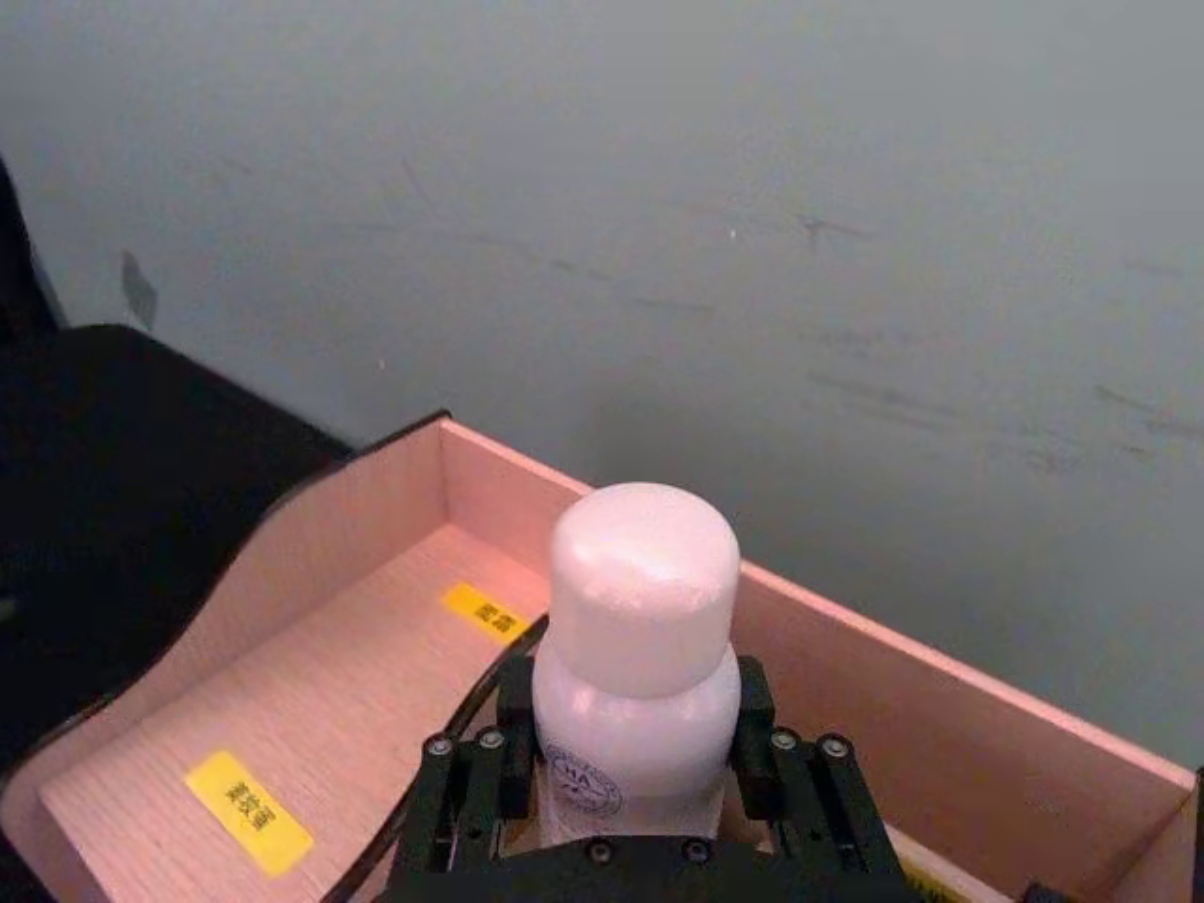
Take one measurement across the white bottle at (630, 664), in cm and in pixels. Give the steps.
True span ≈ 3.8 cm
Edge pixels: (537, 664), (736, 664)
Apparent span = 736 − 537 = 199 px
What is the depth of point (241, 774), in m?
0.230
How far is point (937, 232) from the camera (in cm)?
24.8
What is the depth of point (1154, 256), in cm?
21.6
